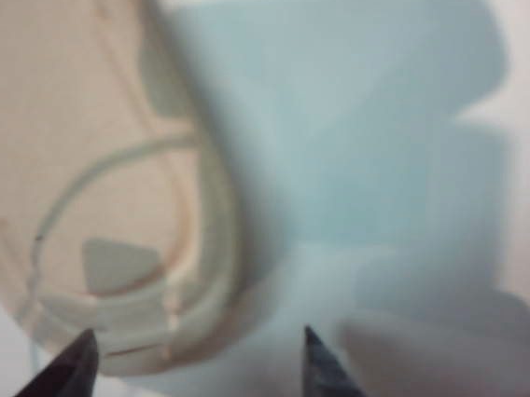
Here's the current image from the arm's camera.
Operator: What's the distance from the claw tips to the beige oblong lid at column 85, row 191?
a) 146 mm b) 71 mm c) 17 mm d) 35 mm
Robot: b)
